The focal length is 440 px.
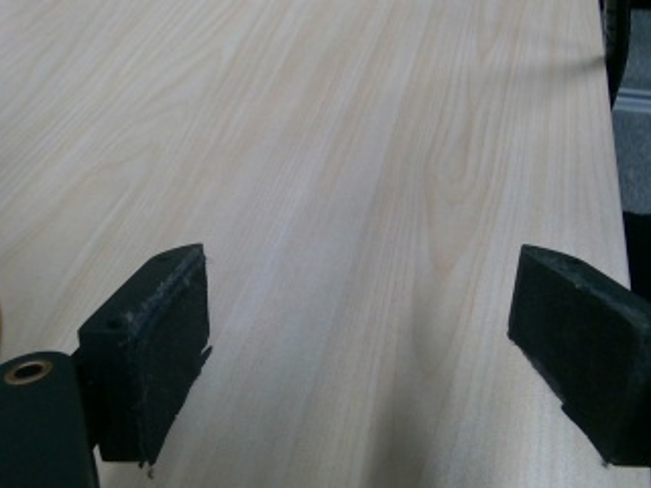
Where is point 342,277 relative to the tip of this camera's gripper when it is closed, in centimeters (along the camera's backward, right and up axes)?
(-6.7, -0.2, -0.7)

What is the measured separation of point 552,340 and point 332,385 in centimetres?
8.5

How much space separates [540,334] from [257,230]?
0.133 metres

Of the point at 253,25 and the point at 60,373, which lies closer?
the point at 60,373

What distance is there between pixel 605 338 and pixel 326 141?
0.583 ft

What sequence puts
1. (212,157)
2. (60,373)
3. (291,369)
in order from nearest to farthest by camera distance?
(60,373)
(291,369)
(212,157)

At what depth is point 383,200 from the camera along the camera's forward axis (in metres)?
0.203

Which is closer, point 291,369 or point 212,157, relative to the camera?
point 291,369

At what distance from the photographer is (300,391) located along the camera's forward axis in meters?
0.154

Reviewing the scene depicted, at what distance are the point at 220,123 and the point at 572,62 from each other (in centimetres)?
20.5

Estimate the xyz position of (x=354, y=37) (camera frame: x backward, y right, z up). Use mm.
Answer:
(-290, 19, 136)

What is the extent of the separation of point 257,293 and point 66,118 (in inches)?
7.24

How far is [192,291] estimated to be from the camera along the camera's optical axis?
8.9 centimetres

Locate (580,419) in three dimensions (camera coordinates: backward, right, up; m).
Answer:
(-0.080, 0.046, -0.032)

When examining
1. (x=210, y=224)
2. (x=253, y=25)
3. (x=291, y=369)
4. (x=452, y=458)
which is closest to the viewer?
(x=452, y=458)

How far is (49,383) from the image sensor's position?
6.2 cm

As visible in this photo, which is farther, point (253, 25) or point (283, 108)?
point (253, 25)

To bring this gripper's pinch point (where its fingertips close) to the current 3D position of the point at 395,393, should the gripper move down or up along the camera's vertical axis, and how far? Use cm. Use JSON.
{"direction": "down", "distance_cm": 4.5}

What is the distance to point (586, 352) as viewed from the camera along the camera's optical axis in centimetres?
7.8

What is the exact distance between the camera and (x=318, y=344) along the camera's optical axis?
0.163m

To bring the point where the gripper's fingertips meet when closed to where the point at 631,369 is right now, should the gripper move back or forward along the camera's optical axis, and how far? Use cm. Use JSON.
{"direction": "back", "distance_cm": 4.4}

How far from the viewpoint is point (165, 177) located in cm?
22.6

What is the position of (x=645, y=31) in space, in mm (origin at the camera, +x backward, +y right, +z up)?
(-1405, 1022, 678)

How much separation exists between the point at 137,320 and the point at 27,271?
165 mm

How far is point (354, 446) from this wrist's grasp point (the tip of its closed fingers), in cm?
6.5

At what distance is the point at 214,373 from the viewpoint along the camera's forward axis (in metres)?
0.161

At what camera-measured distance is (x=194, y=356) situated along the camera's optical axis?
91 millimetres
